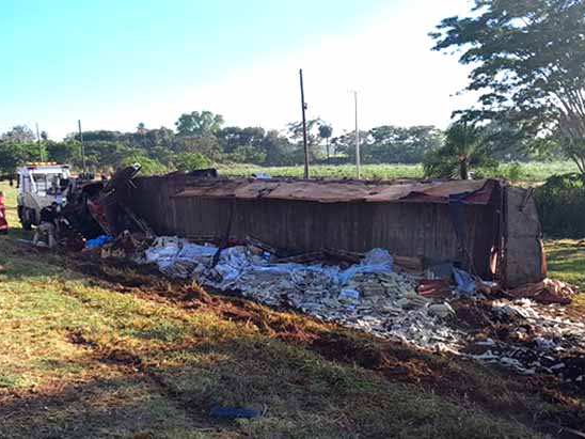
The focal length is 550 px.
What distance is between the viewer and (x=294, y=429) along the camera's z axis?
13.3ft

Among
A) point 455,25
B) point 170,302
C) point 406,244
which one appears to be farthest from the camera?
point 455,25

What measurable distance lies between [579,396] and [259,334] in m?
3.55

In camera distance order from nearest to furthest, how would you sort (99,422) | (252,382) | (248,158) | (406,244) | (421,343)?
(99,422) < (252,382) < (421,343) < (406,244) < (248,158)

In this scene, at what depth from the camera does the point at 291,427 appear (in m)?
4.08

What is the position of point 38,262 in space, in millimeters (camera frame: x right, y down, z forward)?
(-5055, 856, 11534)

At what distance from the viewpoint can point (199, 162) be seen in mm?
49735

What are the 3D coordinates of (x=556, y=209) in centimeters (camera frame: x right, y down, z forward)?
(1006, -37, 2029)

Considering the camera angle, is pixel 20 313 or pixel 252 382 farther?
pixel 20 313

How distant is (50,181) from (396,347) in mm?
16671

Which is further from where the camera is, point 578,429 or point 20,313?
point 20,313

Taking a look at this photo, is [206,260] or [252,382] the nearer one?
[252,382]

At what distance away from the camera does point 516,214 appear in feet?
30.9

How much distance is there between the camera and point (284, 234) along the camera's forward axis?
41.2ft

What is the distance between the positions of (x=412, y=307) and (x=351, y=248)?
117 inches

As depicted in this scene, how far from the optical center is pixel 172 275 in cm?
1136

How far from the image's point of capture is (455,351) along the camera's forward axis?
662cm

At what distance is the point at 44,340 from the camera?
625cm

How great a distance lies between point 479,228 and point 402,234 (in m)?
1.51

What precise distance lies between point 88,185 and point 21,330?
1014cm

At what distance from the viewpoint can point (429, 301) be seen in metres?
8.69

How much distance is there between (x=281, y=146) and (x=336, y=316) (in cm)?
6807

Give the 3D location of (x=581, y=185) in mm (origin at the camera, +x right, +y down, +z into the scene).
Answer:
(11212, -1328, 20619)
